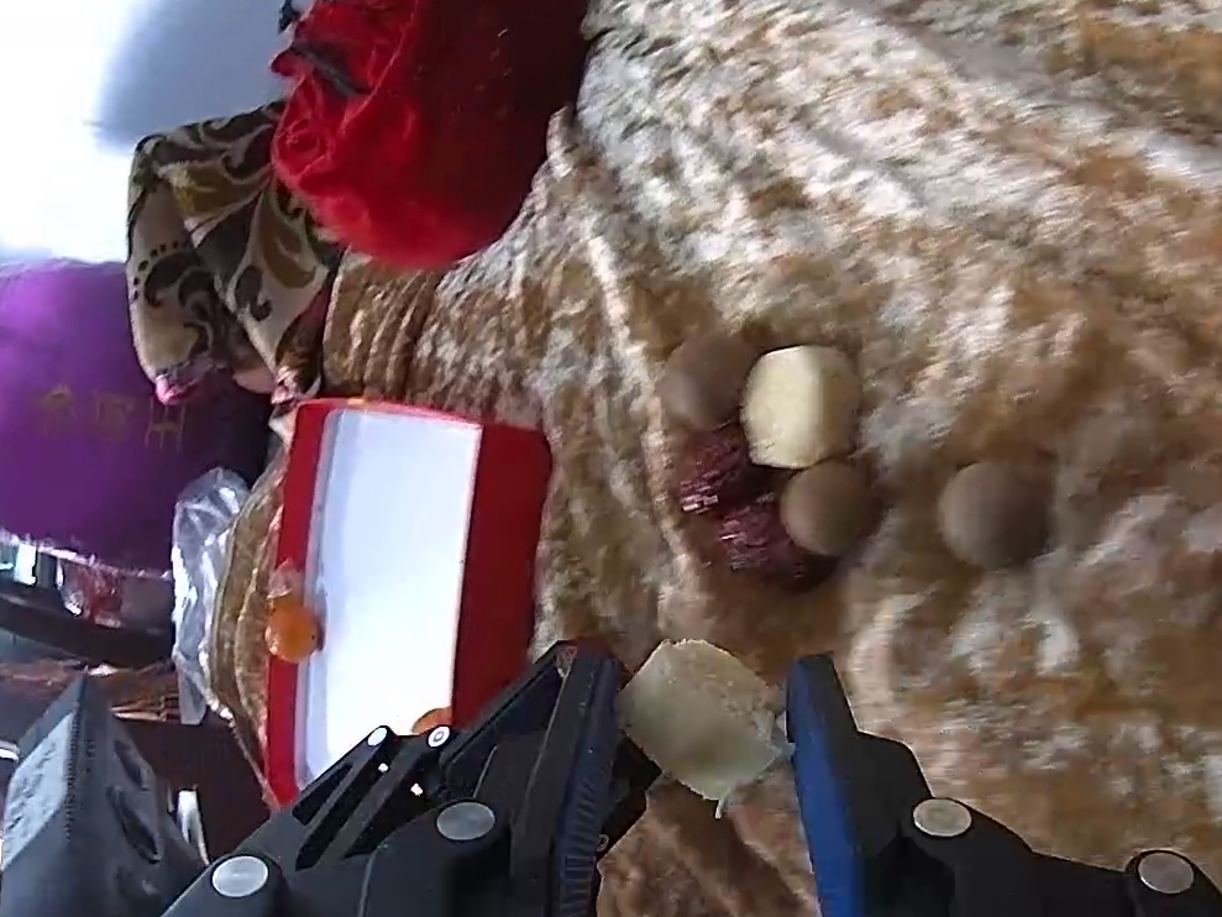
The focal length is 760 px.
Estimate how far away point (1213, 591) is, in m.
0.110
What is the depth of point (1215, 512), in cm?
11.3
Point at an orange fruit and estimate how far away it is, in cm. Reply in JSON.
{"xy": [294, 627], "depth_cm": 41.2}
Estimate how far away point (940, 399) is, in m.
0.160
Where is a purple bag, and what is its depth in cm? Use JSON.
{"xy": [72, 410], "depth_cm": 45.8}
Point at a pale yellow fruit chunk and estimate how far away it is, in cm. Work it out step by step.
Position in the image: (702, 716)
Endpoints: (635, 673), (776, 766)
Apparent span = √((776 - 635)² + (766 - 673)²) = 169 px
True span ≈ 2.7 cm
Depth = focal length · true span / apparent span = 760 · 2.7 / 169 = 12.1 cm
